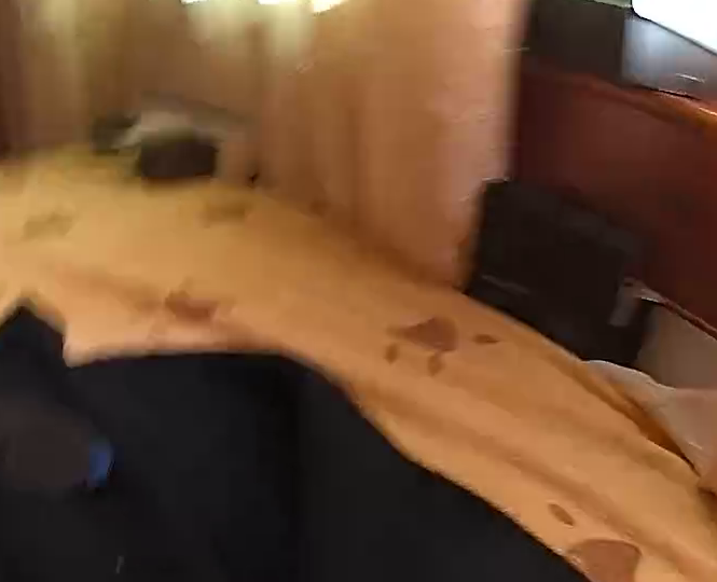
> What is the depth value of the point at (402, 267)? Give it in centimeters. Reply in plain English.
The estimated depth of the point at (402, 267) from the camera is 48.5 centimeters.
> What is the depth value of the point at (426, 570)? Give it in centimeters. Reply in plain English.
The estimated depth of the point at (426, 570) from the camera is 23.9 centimeters.
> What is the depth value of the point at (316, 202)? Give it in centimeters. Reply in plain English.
The estimated depth of the point at (316, 202) from the camera is 56.7 centimeters.
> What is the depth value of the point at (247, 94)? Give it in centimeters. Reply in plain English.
The estimated depth of the point at (247, 94) from the camera is 61.9 centimeters.
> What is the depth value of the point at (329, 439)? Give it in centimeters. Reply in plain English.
The estimated depth of the point at (329, 439) from the camera is 30.3 centimeters.
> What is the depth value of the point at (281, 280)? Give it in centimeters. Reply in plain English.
The estimated depth of the point at (281, 280) from the camera is 47.8 centimeters.
